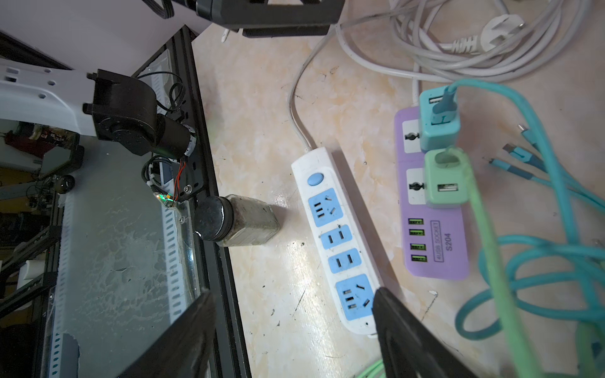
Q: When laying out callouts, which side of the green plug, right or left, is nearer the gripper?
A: Left.
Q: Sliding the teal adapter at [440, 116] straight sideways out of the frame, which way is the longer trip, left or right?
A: Left.
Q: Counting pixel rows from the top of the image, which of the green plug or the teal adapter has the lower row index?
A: The teal adapter.
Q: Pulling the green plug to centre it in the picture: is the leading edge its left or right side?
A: Left.
